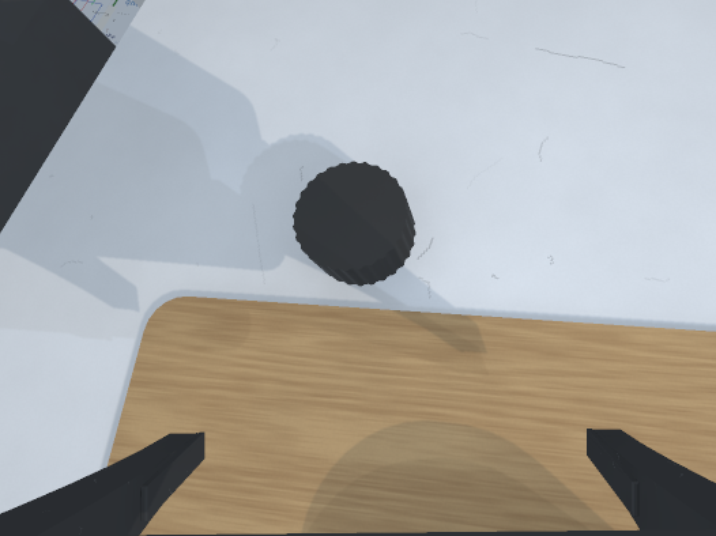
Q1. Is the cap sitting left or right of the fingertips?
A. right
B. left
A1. B.

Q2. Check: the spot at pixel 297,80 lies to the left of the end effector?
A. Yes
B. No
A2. A.

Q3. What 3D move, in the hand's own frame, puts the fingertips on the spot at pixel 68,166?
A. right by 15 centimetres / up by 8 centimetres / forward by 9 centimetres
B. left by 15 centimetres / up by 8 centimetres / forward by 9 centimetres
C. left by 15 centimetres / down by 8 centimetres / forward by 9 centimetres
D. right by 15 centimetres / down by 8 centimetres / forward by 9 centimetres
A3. B.

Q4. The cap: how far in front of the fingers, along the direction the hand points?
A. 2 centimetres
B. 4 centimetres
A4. B.

